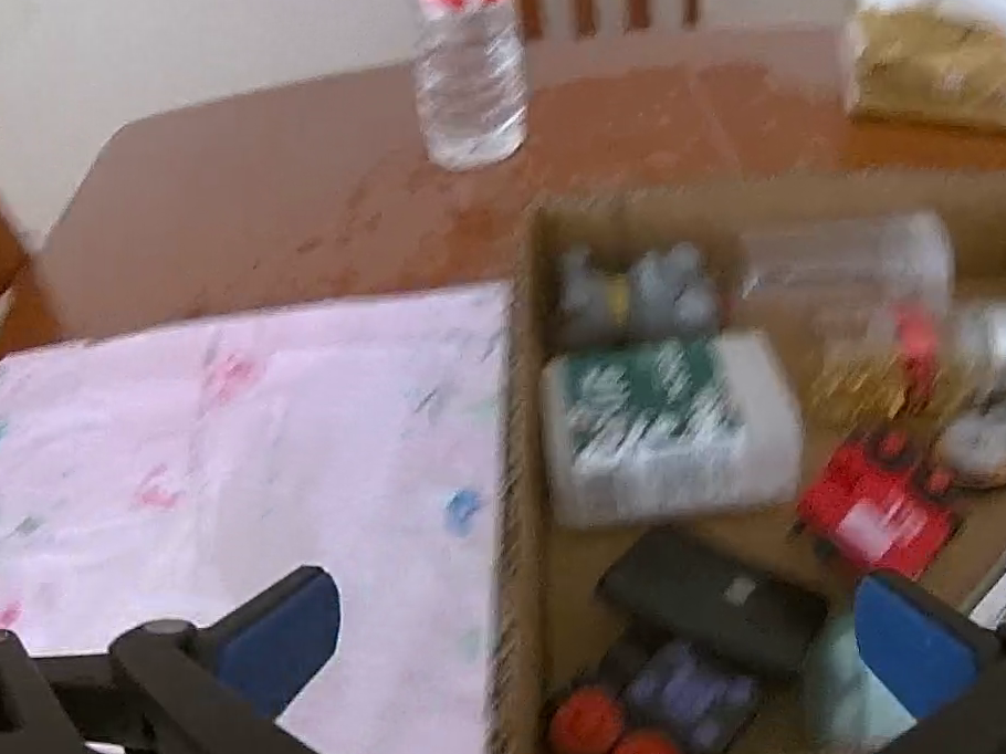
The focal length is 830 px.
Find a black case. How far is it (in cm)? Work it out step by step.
Position in the image: (710, 611)
Opposite edges: (618, 560), (813, 647)
Span in pixels = √((813 - 618)² + (647 - 560)²) = 214 px
True span ≈ 6.6 cm
Distance from the camera = focal length × true span / span in pixels = 830 × 6.6 / 214 = 25.6 cm
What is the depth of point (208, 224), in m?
0.477
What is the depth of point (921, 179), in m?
0.342
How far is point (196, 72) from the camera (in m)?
1.182
